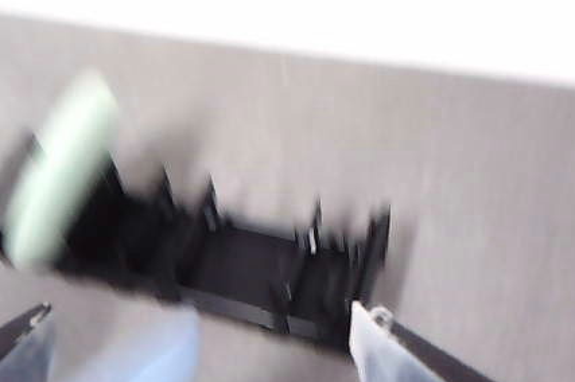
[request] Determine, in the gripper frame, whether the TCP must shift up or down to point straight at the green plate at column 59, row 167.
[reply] Down
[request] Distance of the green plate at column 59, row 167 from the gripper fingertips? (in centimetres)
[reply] Around 44.0 cm
